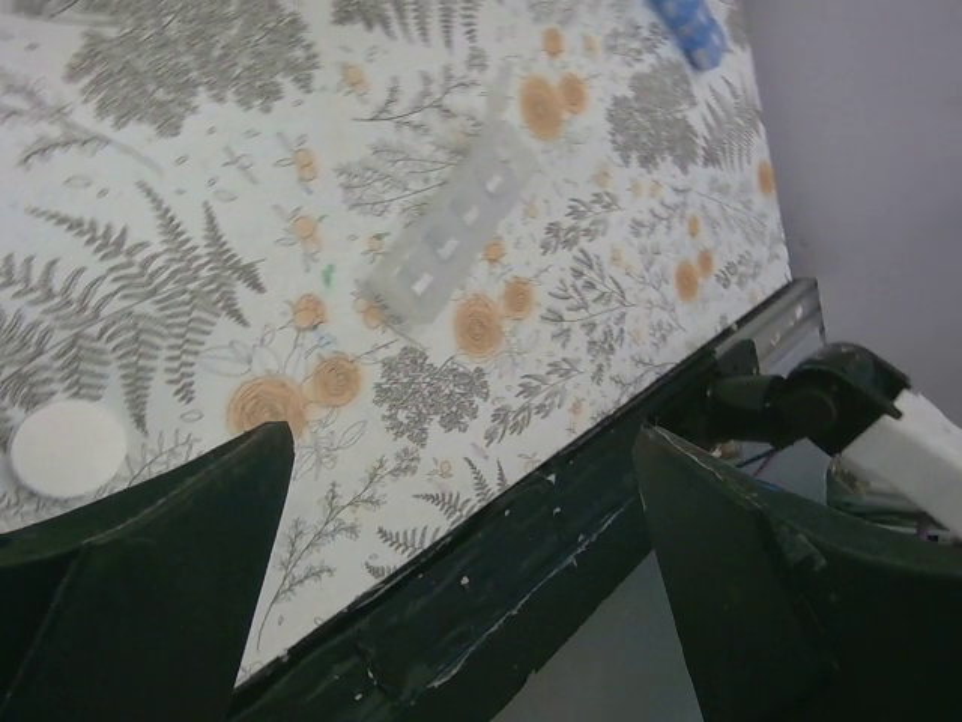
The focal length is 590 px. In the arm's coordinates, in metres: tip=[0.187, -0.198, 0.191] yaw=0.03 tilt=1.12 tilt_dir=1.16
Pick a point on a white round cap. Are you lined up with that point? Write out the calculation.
White round cap: pixel (68, 450)
Where the gripper would land, going straight down: (224, 423)
Error right in the picture ~ -0.062 m
Error up in the picture ~ -0.010 m
Picture right, in the arm's axes = (cos(yaw), sin(yaw)) = (cos(0.03), sin(0.03)) = (1.000, 0.030)
Picture up, in the arm's axes = (-sin(yaw), cos(yaw)) = (-0.030, 1.000)
Move = error right * picture right + error up * picture up = -0.062 * (1.000, 0.030) + (-0.010) * (-0.030, 1.000) = (-0.062, -0.012) m
Target = tip + move = (0.187, -0.198) + (-0.062, -0.012) = (0.125, -0.210) m
Length of the move = sqrt((-0.062)**2 + (-0.012)**2) = 0.063 m
Lined up (within 0.02 m)? 0.063 >= 0.02, so no
